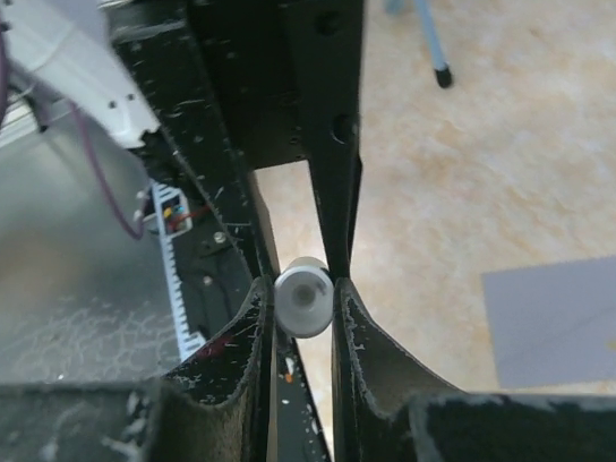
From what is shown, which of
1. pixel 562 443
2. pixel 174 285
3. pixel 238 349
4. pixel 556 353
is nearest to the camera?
pixel 562 443

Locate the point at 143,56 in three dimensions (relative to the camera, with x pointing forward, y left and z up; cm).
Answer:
(12.7, 4.3, 4.6)

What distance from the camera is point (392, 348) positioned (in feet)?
0.305

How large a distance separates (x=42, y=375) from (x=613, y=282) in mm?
642

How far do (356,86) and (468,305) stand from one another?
15.22 inches

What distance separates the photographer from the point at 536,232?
1.592 ft

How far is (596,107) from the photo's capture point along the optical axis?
1.690 ft

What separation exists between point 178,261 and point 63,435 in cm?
59.0

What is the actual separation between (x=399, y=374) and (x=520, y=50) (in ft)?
1.962

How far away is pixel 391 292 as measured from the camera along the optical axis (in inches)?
20.11

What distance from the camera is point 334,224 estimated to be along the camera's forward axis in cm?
16.2

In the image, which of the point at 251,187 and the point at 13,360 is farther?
the point at 13,360

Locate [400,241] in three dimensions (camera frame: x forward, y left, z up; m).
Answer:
(0.529, -0.100, -0.012)

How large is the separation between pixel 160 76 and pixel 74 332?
0.569 m

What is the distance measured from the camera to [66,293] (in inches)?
25.32

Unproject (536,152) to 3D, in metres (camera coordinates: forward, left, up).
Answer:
(0.517, -0.246, 0.085)

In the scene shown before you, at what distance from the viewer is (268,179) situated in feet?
2.031

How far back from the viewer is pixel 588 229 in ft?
1.542

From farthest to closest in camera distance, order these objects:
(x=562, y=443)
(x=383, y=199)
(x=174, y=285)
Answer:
(x=174, y=285) > (x=383, y=199) > (x=562, y=443)

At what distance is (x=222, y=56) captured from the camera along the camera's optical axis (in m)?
0.149

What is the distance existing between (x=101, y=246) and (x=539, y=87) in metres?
0.580

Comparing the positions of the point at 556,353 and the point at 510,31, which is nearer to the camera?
the point at 556,353

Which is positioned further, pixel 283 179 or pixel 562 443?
pixel 283 179
